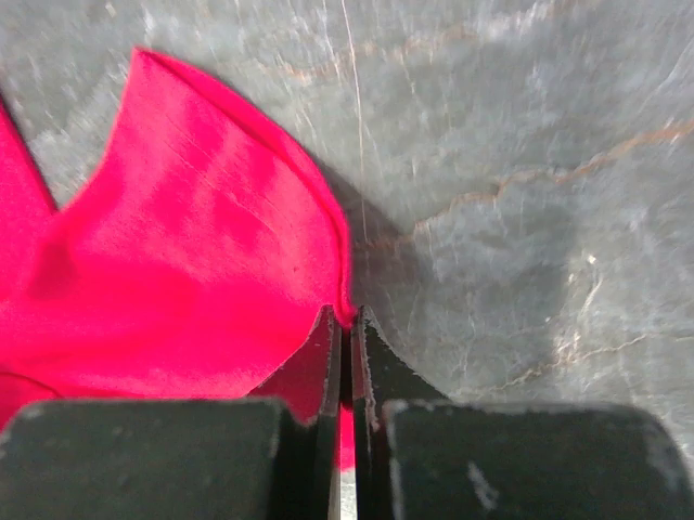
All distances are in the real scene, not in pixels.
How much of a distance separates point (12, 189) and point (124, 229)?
3.07 inches

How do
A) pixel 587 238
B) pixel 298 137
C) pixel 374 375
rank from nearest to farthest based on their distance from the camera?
1. pixel 374 375
2. pixel 587 238
3. pixel 298 137

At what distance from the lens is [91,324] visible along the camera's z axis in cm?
17.3

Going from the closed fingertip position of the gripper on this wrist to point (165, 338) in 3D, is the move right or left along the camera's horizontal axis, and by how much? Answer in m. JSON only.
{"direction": "left", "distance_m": 0.068}

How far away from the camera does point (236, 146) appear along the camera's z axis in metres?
0.164

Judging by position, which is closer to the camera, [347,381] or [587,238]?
[347,381]

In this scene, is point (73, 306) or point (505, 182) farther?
point (73, 306)

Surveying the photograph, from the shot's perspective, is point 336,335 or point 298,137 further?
point 298,137

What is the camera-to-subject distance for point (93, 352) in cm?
17.8

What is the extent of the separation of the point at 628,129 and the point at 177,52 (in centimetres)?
15.5

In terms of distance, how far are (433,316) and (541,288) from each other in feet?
0.116

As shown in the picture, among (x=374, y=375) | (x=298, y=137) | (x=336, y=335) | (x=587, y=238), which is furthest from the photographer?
(x=298, y=137)

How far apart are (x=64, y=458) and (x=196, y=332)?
0.479 feet

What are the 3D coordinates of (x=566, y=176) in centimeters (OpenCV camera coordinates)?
(6.4, -2.5, 13.6)

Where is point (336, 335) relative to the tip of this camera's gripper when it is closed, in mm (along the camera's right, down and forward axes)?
(-3, 1, -35)

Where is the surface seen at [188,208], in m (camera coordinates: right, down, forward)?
(-0.058, -0.019, 0.172)

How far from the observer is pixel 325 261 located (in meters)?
0.158

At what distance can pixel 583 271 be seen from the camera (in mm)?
138

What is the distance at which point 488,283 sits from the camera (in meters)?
0.148

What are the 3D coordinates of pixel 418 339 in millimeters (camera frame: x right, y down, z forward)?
(24, 27, 159)

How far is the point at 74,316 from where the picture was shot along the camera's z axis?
173 mm

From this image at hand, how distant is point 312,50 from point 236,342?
105 millimetres

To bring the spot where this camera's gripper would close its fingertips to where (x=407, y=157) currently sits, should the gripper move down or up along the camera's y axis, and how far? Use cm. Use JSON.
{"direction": "up", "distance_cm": 5.0}

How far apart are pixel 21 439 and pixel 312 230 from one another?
12.8 cm

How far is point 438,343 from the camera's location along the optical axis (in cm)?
15.7

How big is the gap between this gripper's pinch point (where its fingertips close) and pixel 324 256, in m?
0.022

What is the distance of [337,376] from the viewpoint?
0.091m
